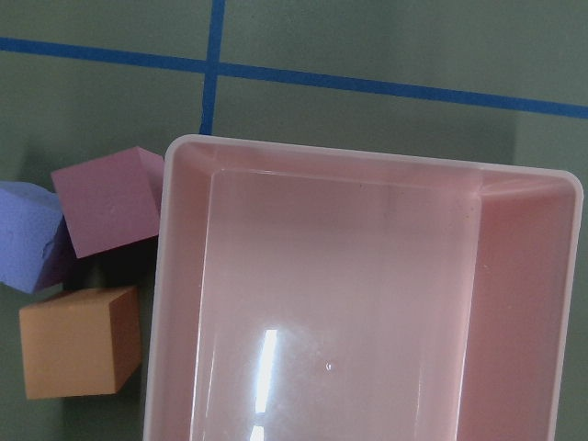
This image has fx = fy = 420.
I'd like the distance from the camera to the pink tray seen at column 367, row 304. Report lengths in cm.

35.1 cm

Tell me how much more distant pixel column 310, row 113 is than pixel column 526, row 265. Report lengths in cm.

4.9 cm

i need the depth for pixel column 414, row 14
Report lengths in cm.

34.4 cm

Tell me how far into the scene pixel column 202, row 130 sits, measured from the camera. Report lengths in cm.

34.1 cm

